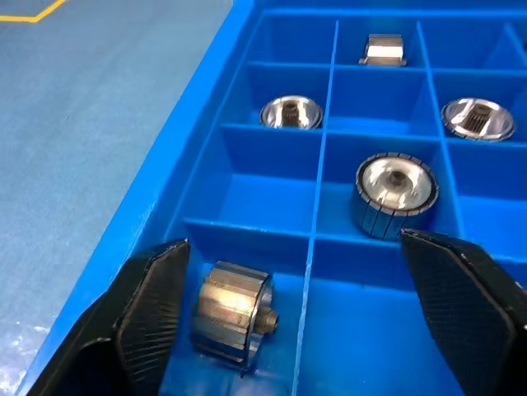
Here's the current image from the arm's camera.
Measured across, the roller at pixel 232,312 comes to 0.032 m.
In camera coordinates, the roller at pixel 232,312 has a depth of 0.113 m.
